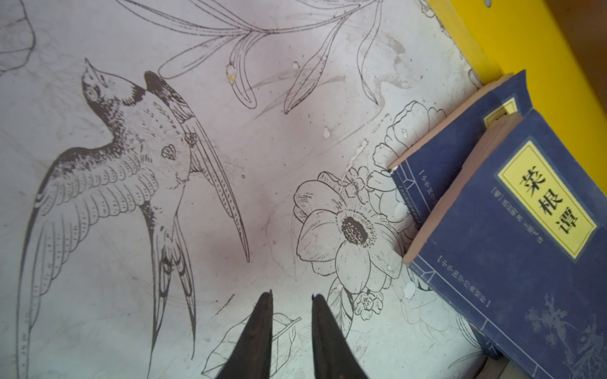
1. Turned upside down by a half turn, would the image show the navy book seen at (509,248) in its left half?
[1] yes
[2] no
[1]
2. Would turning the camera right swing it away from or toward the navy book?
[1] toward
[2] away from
[1]
